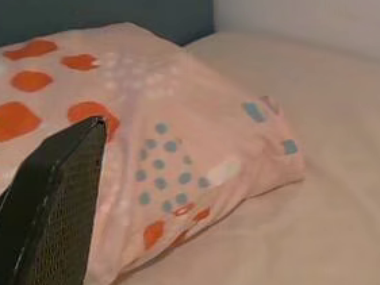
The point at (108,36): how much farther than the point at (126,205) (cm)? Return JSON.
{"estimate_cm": 22.1}
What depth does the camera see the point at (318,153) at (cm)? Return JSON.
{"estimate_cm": 78.1}
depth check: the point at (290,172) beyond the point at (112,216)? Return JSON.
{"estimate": true}
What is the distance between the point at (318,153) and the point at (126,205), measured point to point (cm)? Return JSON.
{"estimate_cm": 33.1}
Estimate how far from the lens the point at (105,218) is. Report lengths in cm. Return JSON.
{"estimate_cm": 55.2}
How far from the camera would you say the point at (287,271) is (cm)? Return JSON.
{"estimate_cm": 62.0}
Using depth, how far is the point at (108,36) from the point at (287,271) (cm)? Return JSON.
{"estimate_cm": 40.7}
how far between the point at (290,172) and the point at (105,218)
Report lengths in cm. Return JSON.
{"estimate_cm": 29.0}
